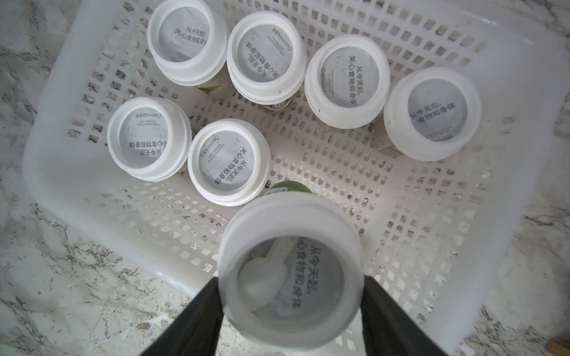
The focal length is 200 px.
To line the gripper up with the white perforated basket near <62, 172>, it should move 7.3 in left and 0.7 in up.
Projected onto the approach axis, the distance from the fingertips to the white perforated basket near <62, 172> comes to 3.3 in.
